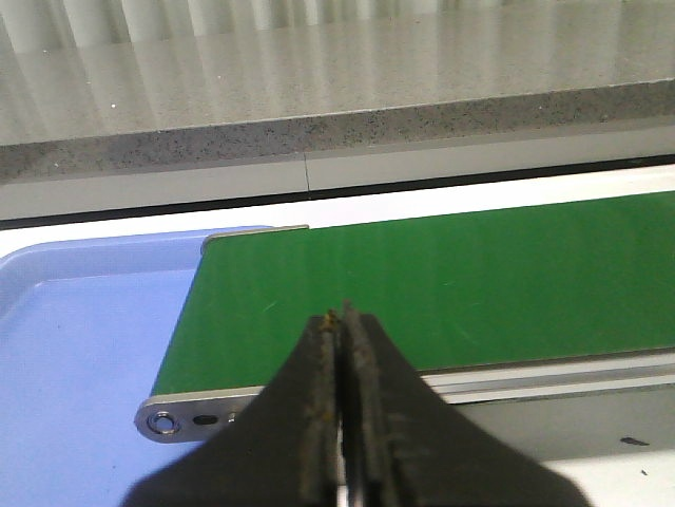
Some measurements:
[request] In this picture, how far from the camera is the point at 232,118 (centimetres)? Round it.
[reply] 54 centimetres
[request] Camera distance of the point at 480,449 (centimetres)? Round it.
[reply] 7 centimetres
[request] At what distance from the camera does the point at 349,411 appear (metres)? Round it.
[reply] 0.10 metres
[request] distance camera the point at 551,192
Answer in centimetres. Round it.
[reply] 52 centimetres
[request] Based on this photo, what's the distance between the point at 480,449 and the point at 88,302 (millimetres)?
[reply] 434 millimetres
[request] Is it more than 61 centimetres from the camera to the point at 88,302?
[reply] no
